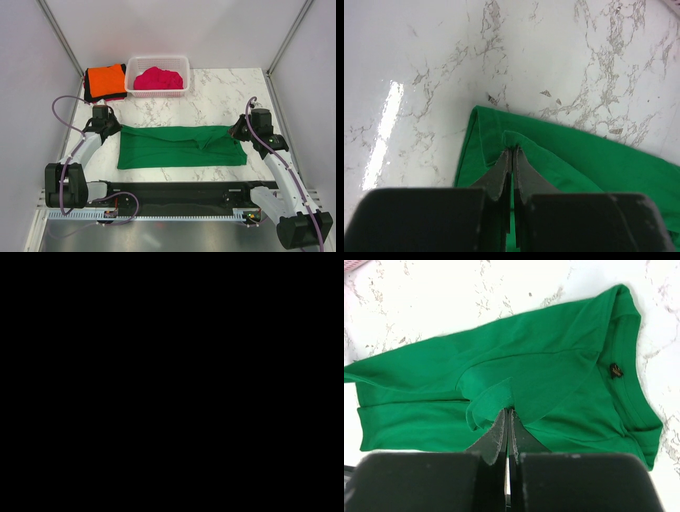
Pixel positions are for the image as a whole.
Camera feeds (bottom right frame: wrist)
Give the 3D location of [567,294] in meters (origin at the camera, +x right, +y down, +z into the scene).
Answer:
(0.075, -0.121, 0.268)

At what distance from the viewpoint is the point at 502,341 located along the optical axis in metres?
0.315

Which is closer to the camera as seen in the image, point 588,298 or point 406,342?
point 588,298

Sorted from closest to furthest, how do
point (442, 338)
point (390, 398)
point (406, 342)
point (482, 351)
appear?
point (482, 351) < point (442, 338) < point (406, 342) < point (390, 398)

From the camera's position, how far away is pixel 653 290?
8.97 inches

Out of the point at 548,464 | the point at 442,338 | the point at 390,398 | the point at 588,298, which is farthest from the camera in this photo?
the point at 390,398

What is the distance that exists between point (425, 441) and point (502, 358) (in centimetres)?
24.7

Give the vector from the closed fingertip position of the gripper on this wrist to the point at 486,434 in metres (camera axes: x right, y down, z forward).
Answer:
(-0.010, 0.002, -0.051)

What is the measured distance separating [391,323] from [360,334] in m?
0.121

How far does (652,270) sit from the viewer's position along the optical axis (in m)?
0.226

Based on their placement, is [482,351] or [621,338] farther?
[482,351]

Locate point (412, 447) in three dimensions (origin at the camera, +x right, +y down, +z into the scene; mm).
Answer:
(-212, 131, 440)

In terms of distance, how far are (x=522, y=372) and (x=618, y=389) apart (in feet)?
0.415

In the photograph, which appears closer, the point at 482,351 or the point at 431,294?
the point at 482,351

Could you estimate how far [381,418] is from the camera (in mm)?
475

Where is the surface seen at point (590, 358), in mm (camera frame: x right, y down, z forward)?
(99, -35, 254)

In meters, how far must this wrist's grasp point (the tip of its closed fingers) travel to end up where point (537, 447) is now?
0.069

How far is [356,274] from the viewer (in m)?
0.466

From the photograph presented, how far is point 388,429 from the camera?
46.4 cm

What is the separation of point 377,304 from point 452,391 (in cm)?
27.4

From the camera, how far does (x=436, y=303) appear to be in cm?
37.0

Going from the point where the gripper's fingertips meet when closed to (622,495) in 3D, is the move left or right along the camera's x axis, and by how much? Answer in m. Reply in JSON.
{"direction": "right", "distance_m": 0.018}

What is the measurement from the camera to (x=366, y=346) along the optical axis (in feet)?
1.575

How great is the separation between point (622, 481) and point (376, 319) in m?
0.550

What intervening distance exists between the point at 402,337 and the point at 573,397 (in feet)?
1.174

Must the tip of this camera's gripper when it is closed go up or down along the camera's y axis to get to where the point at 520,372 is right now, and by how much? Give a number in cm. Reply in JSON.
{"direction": "up", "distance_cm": 4.1}

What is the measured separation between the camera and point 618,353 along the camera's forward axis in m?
0.243
